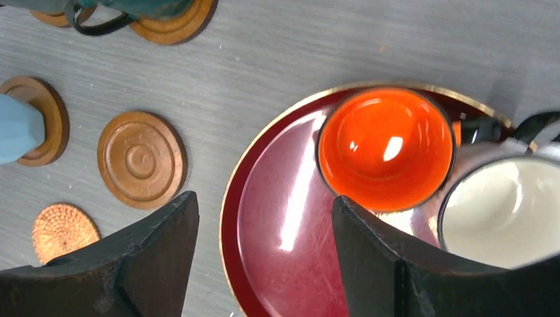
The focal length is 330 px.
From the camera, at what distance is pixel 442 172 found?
0.218 metres

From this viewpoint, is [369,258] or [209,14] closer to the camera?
[369,258]

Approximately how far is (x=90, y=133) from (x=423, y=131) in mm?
356

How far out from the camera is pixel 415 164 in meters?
0.271

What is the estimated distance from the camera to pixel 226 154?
34.5 centimetres

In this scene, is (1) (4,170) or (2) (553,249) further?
(1) (4,170)

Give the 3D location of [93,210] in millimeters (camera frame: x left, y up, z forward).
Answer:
(230, -64, 400)

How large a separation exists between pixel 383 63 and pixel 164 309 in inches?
10.50

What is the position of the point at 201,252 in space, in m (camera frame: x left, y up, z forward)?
(0.089, -0.107, 0.372)

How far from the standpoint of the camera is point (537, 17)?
26.4 cm

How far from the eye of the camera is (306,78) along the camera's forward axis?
31.4 cm

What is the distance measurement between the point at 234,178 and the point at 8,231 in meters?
0.360

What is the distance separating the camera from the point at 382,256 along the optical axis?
0.273 feet

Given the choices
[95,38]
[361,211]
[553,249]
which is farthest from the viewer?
[95,38]

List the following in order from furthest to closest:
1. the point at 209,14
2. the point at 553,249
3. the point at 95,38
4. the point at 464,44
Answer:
the point at 95,38 > the point at 209,14 > the point at 464,44 > the point at 553,249

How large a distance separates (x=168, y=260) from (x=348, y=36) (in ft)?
0.849

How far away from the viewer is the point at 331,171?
0.242m

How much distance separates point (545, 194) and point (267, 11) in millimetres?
266

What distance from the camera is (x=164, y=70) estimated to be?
346 mm

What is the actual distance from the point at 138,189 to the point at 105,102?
0.347 feet

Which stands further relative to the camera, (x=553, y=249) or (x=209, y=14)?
(x=209, y=14)

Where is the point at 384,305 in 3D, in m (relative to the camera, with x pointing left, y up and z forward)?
(-0.026, -0.036, 0.081)

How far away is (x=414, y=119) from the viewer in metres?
0.267
